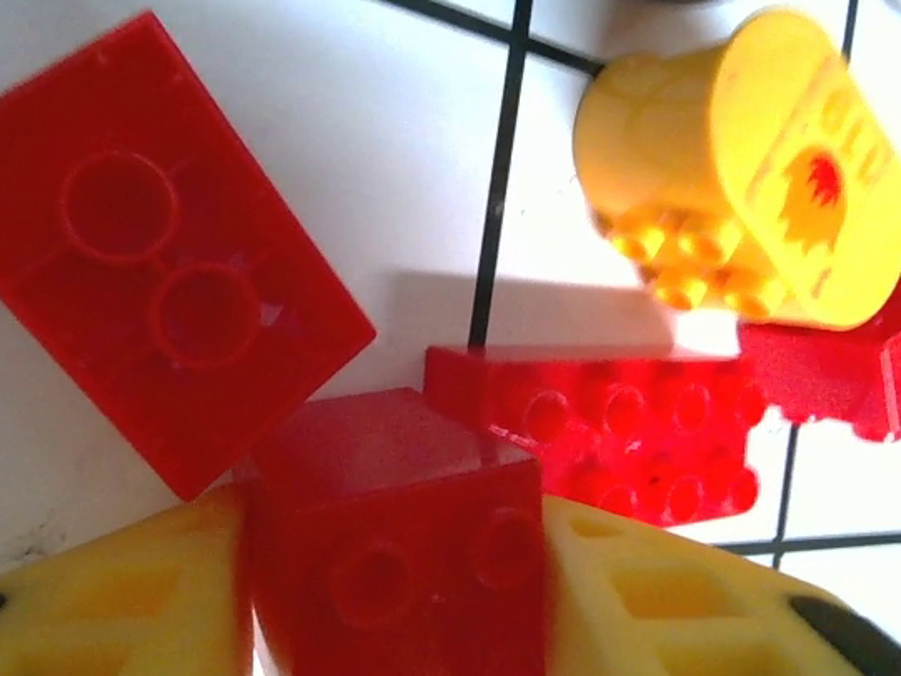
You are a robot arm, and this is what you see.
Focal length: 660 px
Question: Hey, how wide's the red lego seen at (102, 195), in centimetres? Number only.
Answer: 3.1

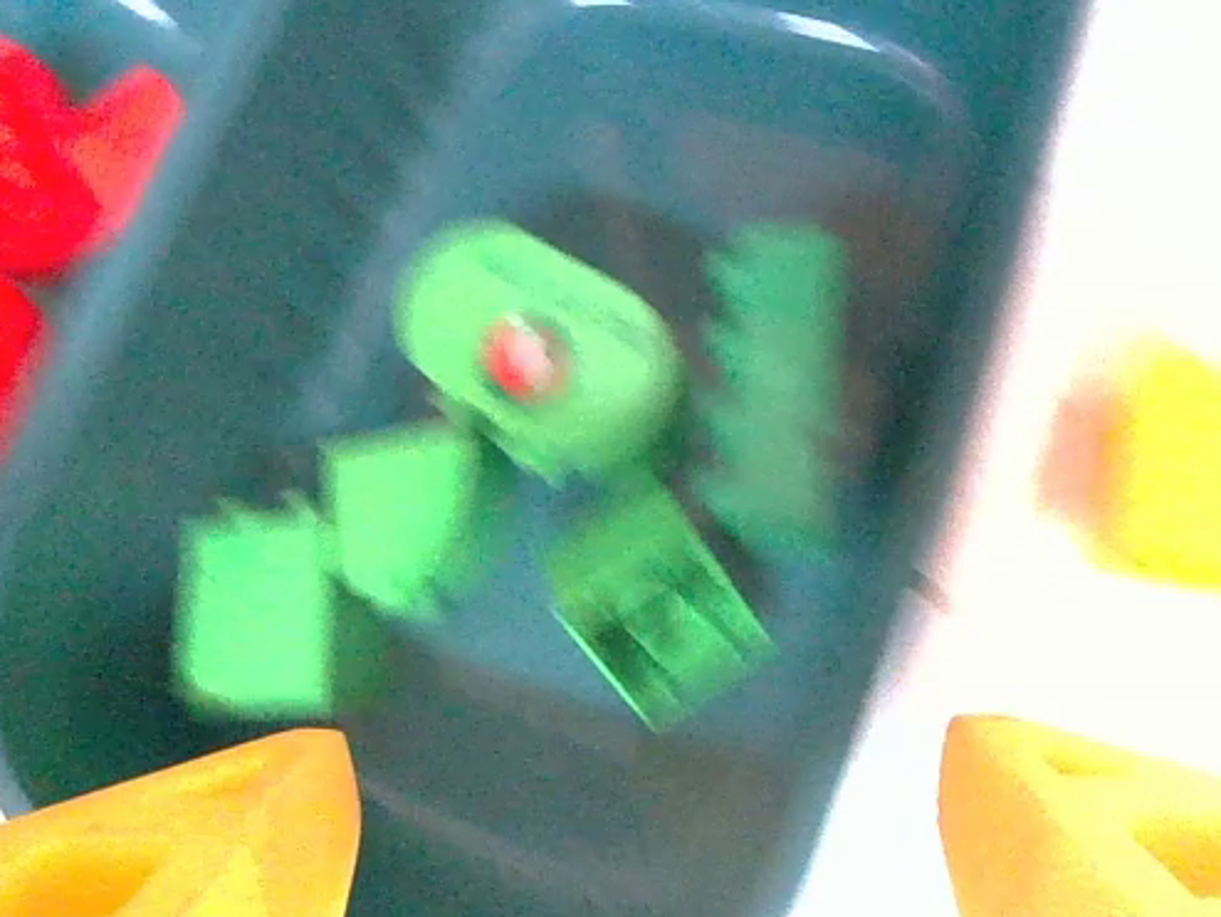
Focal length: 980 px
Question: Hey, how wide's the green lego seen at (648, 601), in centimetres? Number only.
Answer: 3.1

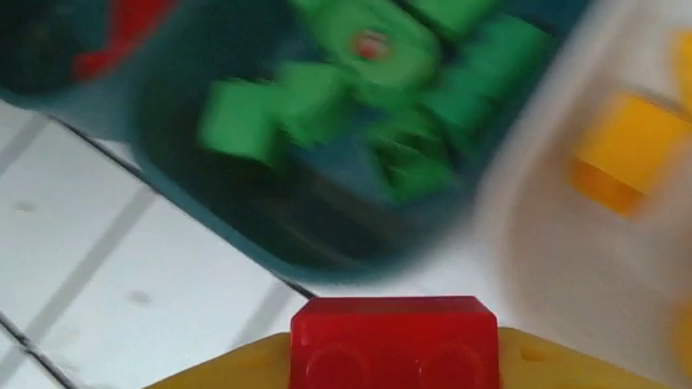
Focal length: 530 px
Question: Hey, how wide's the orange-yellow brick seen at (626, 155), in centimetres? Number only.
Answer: 3.4

